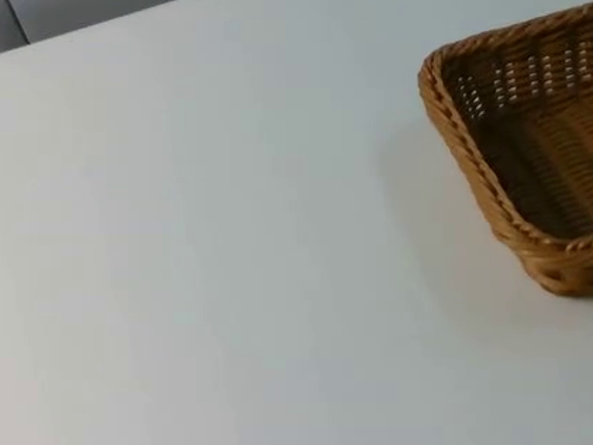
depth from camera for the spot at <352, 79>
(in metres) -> 0.642 metres
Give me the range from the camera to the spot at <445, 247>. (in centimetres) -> 51.2 centimetres
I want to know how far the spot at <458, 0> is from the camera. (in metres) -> 0.692 metres
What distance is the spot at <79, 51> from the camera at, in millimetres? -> 729 millimetres
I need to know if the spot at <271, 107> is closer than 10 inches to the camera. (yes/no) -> no
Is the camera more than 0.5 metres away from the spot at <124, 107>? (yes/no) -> yes
